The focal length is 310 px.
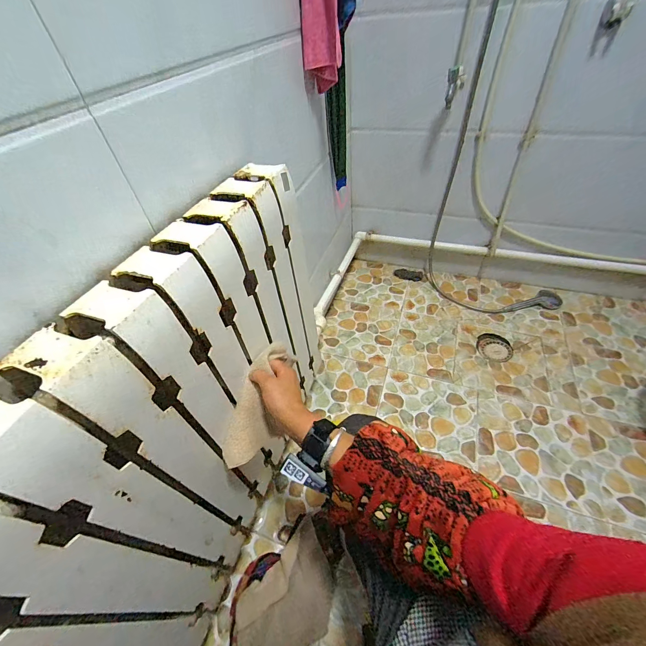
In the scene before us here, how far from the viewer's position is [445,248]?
1336 mm

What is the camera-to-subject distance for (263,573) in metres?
0.688

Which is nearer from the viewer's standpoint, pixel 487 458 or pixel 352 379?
pixel 487 458

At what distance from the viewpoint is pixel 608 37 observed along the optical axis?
2.603 feet

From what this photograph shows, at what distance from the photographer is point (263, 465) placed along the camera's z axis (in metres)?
0.671

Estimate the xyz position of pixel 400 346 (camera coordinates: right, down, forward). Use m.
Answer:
(0.284, 0.086, 1.131)

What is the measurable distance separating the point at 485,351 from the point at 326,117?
0.931m

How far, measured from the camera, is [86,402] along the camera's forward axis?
0.908ft

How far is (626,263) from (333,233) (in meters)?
1.045

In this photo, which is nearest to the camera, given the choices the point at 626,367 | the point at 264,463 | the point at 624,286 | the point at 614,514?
the point at 264,463

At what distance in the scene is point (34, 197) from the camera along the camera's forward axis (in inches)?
11.49

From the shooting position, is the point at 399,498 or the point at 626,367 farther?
the point at 626,367

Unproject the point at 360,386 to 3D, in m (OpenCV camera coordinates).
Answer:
(0.126, 0.213, 1.038)

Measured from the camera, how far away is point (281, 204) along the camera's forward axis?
1.765 feet

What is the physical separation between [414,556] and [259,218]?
0.474 metres

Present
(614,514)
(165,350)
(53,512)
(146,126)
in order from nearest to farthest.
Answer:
(53,512) < (165,350) < (146,126) < (614,514)

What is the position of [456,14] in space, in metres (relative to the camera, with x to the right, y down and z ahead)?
(0.365, -0.842, 0.842)

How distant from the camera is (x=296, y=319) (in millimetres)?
699

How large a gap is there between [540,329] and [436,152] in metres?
0.741

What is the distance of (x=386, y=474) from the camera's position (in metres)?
0.381

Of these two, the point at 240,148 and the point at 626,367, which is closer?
the point at 240,148

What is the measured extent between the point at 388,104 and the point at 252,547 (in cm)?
148.2

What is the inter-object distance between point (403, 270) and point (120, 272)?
1169 mm
